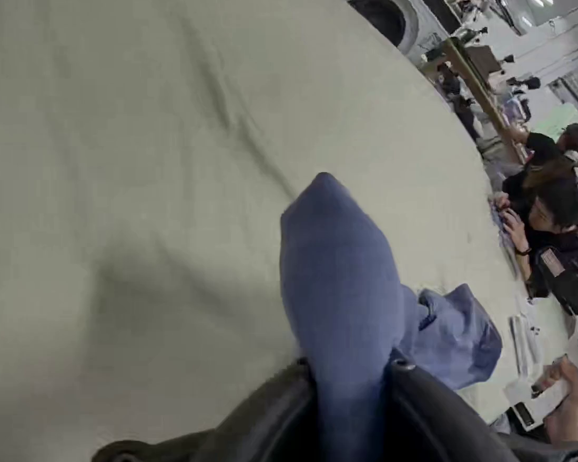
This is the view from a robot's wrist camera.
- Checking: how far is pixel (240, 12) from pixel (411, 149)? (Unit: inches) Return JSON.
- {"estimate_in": 16.7}
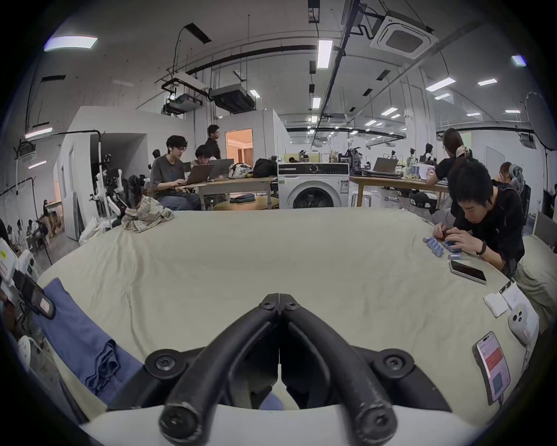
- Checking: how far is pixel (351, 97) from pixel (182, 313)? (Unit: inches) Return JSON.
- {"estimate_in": 370.2}
